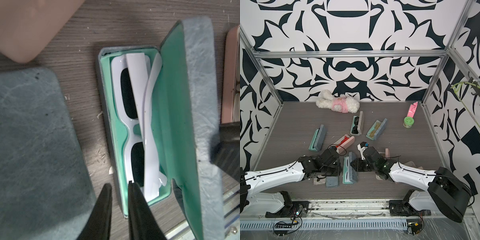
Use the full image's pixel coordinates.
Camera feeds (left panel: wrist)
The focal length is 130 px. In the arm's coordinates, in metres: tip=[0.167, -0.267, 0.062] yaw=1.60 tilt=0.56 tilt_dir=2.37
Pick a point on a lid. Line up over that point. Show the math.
Lid: pixel (197, 93)
Going straight down, the gripper lands at: (99, 164)
Offset right in the image ≈ 0.046 m
Offset up in the image ≈ 0.064 m
Image right, in the arm's axes = (cos(yaw), sin(yaw)) = (cos(1.60), sin(1.60)) = (-0.029, 1.000)
Image up, in the arm's axes = (-sin(yaw), cos(yaw)) = (-1.000, -0.029)
Move = offset right × image right + offset up × image up = 0.046 × (-0.029, 1.000) + 0.064 × (-1.000, -0.029) = (-0.065, 0.044) m
New position = tip + move = (0.167, -0.267) + (-0.065, 0.044) = (0.102, -0.223) m
Distance to move = √((-0.065)² + 0.044²) = 0.078 m
Already lined up (within 0.02 m)? 0.078 ≥ 0.02, so no
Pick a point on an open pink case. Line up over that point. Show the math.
Open pink case: pixel (230, 62)
Going straight down, the gripper lands at: (99, 164)
Offset right in the image ≈ 0.204 m
Offset up in the image ≈ 0.115 m
Image right, in the arm's axes = (cos(yaw), sin(yaw)) = (cos(1.60), sin(1.60)) = (-0.029, 1.000)
Image up, in the arm's axes = (-sin(yaw), cos(yaw)) = (-1.000, -0.029)
Move = offset right × image right + offset up × image up = 0.204 × (-0.029, 1.000) + 0.115 × (-1.000, -0.029) = (-0.121, 0.201) m
New position = tip + move = (0.167, -0.267) + (-0.121, 0.201) = (0.046, -0.066) m
Distance to move = √((-0.121)² + 0.201²) = 0.235 m
Already lined up (within 0.02 m)? 0.235 ≥ 0.02, so no
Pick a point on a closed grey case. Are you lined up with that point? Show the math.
Closed grey case: pixel (6, 145)
Going straight down, the gripper lands at: (99, 164)
Offset right in the image ≈ -0.065 m
Offset up in the image ≈ 0.037 m
Image right, in the arm's axes = (cos(yaw), sin(yaw)) = (cos(1.60), sin(1.60)) = (-0.029, 1.000)
Image up, in the arm's axes = (-sin(yaw), cos(yaw)) = (-1.000, -0.029)
Move = offset right × image right + offset up × image up = -0.065 × (-0.029, 1.000) + 0.037 × (-1.000, -0.029) = (-0.035, -0.066) m
New position = tip + move = (0.167, -0.267) + (-0.035, -0.066) = (0.132, -0.333) m
Distance to move = √((-0.035)² + (-0.066)²) = 0.075 m
Lined up (within 0.02 m)? 0.075 ≥ 0.02, so no
